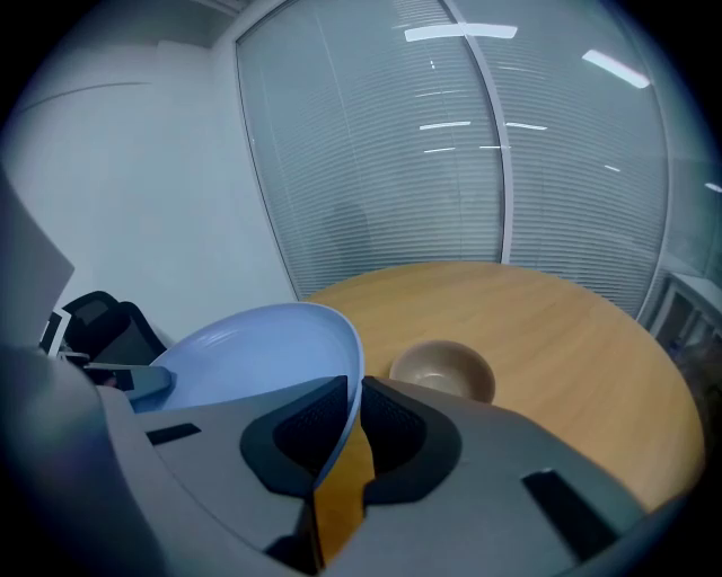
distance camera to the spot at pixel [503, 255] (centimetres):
51.4
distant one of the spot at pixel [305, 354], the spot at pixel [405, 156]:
spot at pixel [405, 156]
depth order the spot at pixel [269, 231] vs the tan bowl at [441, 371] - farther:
spot at pixel [269, 231]
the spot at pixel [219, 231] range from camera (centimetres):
71.8
